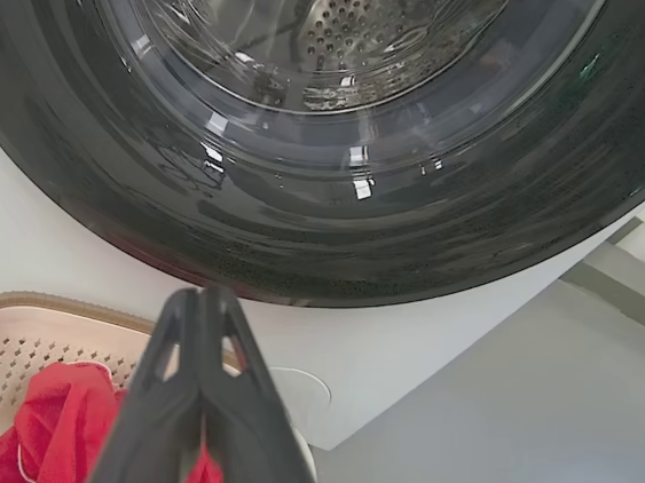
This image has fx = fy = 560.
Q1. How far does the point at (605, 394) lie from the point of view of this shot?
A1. Roughly 116.5 cm.

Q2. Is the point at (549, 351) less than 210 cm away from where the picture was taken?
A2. Yes.

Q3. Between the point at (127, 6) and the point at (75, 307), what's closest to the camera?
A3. The point at (127, 6).

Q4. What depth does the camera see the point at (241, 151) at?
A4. Roughly 38.4 cm.

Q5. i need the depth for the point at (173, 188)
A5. Roughly 36.1 cm.

